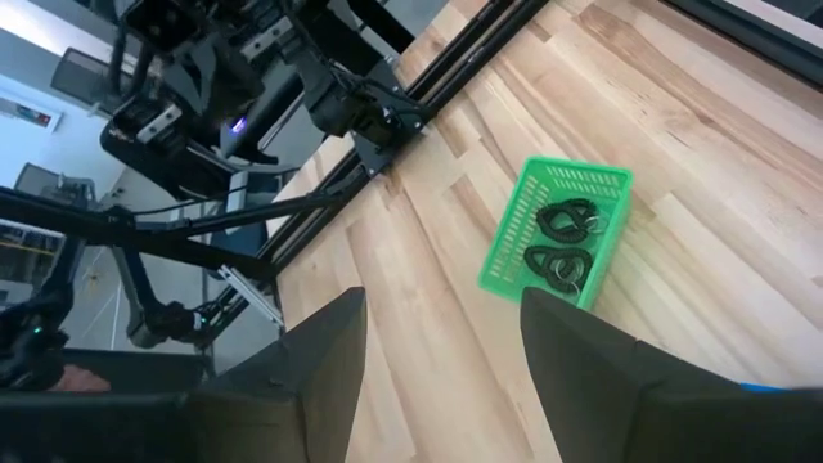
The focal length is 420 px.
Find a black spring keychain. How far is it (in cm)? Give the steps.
Pixel: (579, 207)
Edges: (536, 221), (589, 221)
Apparent span = 589 - 536 = 53 px
Physical span ≈ 5.4 cm
Depth = focal length * physical span / apparent span = 420 * 5.4 / 53 = 42.8 cm
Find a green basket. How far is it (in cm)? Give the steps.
Pixel: (556, 180)
Edges: (506, 210), (612, 252)
Apparent span = sqrt((612 - 506)^2 + (252 - 210)^2) = 114 px
Physical span ≈ 11.5 cm
Depth = focal length * physical span / apparent span = 420 * 11.5 / 114 = 42.4 cm
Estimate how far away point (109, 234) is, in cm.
61.7
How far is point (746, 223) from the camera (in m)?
0.355
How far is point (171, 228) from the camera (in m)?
0.654
